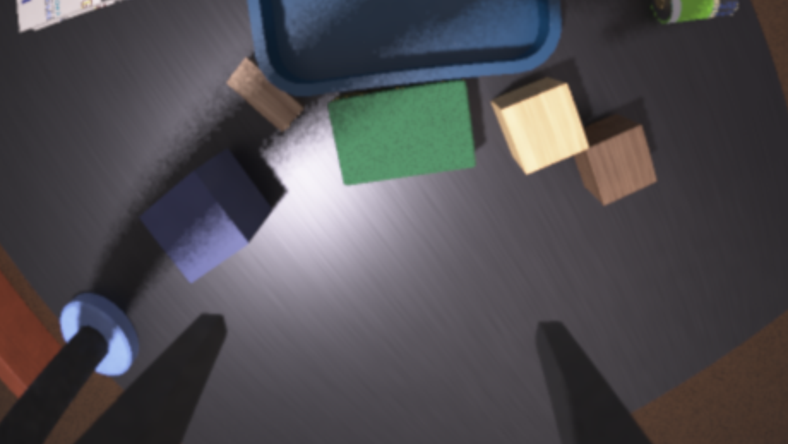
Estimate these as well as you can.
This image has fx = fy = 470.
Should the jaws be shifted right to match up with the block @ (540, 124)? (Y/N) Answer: Y
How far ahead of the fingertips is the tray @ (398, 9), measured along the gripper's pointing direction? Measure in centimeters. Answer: around 22.5 centimeters
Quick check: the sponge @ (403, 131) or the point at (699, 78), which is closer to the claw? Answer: the sponge @ (403, 131)
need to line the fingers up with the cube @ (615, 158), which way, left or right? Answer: right
